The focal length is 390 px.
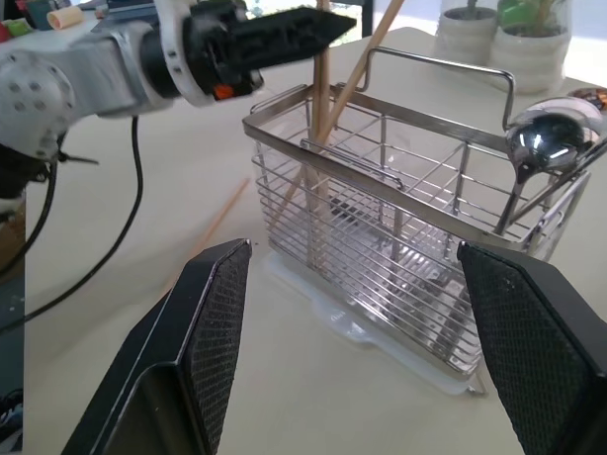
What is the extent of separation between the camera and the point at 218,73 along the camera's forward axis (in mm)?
249

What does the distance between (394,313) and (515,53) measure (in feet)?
1.602

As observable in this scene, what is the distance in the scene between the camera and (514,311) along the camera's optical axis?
2.96 inches

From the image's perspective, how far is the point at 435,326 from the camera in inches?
10.75

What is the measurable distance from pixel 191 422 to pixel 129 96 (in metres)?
0.256

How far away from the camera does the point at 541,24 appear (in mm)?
567

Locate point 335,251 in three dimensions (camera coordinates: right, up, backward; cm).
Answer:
(2.7, -2.1, -33.4)

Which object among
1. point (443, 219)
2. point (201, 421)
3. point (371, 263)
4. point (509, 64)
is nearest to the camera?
point (201, 421)

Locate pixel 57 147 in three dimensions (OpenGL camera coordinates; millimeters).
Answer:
(-176, 57, -272)

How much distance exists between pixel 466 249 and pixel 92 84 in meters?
0.259

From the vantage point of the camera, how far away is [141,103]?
0.268 m

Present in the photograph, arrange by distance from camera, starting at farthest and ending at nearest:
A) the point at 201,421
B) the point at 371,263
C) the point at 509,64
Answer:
1. the point at 509,64
2. the point at 371,263
3. the point at 201,421

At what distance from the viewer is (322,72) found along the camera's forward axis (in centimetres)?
25.8

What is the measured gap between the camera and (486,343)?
0.281 feet

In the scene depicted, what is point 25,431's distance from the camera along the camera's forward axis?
0.264 meters

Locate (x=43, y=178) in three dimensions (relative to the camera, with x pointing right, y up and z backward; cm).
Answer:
(-19.7, 3.7, -28.7)

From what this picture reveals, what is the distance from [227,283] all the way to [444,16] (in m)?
0.716

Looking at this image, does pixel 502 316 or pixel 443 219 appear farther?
pixel 443 219

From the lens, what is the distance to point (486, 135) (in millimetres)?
227

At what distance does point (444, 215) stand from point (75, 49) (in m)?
0.247

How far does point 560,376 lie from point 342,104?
0.245 meters

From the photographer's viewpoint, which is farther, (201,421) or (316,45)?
(316,45)

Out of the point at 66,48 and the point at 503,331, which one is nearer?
the point at 503,331
